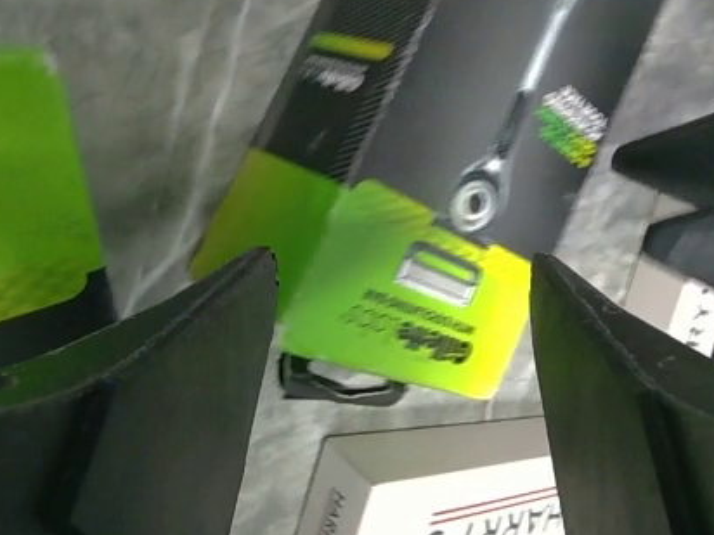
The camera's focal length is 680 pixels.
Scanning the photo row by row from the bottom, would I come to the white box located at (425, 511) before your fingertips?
Yes.
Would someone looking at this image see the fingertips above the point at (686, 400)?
Yes.
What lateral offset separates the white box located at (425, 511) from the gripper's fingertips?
Right 0.5 cm.
